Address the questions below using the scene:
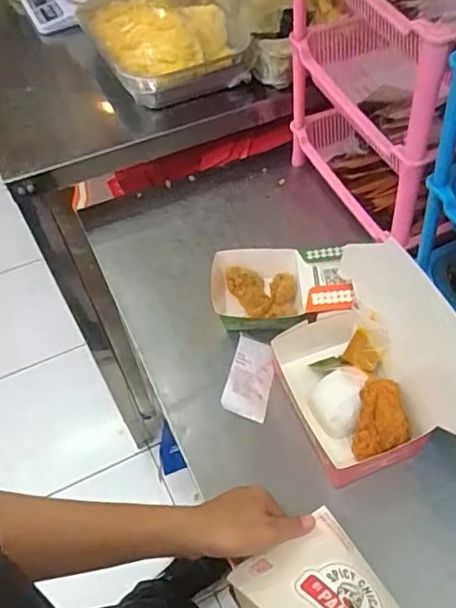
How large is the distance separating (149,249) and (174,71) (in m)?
0.269

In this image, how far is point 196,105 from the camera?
921mm

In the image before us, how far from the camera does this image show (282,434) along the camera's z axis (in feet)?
2.073

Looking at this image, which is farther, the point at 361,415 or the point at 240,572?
the point at 361,415

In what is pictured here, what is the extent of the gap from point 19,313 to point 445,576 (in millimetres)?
1579

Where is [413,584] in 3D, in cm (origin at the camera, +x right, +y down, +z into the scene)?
(19.0, 28.8, 54.5)

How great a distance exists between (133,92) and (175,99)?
0.227ft

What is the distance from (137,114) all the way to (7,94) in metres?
0.264

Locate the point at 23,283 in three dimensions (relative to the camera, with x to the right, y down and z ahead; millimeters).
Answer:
(-616, -54, 1818)

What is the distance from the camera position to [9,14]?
1.262m

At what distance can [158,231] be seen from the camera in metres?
0.879

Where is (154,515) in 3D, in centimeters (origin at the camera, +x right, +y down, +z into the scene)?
(-5.6, 16.4, 43.2)

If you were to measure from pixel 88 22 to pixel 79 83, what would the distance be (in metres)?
0.142

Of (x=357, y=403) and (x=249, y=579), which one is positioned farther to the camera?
(x=357, y=403)

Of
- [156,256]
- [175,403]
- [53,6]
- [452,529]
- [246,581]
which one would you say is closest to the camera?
[246,581]

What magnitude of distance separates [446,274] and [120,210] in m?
0.508

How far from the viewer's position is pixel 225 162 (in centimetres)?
96.2

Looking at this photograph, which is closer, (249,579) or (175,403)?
(249,579)

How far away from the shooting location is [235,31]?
0.931 meters

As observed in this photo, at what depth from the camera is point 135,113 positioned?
3.000ft

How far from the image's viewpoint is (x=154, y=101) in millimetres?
902

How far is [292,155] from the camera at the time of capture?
948 millimetres

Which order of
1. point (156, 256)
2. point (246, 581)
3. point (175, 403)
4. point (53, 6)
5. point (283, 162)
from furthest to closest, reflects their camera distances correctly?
point (53, 6), point (283, 162), point (156, 256), point (175, 403), point (246, 581)
